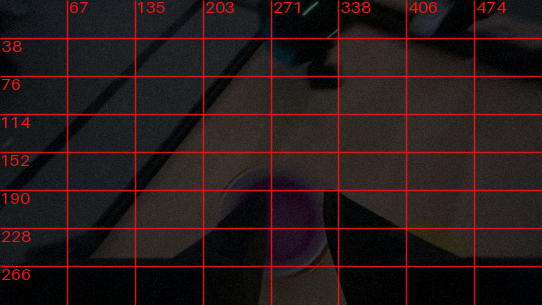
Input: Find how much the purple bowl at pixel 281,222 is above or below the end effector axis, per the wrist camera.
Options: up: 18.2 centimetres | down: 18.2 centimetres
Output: down: 18.2 centimetres
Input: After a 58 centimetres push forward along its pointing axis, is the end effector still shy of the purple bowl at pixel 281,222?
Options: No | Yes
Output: No
